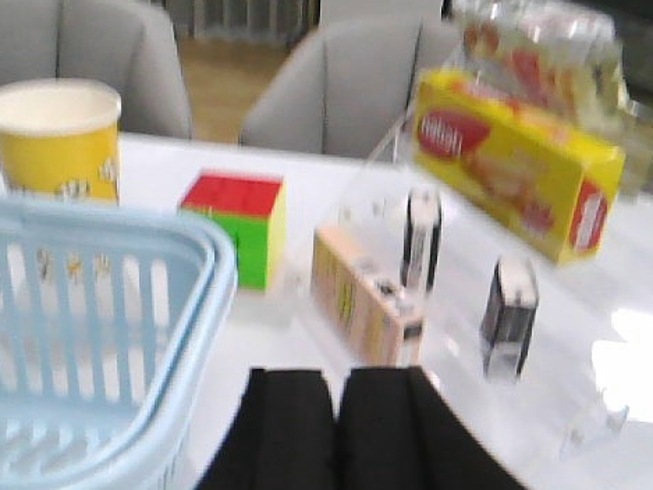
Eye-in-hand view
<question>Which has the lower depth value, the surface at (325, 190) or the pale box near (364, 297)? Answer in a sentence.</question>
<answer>Checking the surface at (325, 190) against the pale box near (364, 297), the one with less depth is the pale box near (364, 297).</answer>
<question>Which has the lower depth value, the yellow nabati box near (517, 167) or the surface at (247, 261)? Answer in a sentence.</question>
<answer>Checking the yellow nabati box near (517, 167) against the surface at (247, 261), the one with less depth is the yellow nabati box near (517, 167).</answer>
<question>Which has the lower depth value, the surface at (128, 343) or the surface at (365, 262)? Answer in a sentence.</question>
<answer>Checking the surface at (128, 343) against the surface at (365, 262), the one with less depth is the surface at (128, 343).</answer>
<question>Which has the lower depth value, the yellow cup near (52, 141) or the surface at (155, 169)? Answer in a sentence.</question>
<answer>Checking the yellow cup near (52, 141) against the surface at (155, 169), the one with less depth is the yellow cup near (52, 141).</answer>
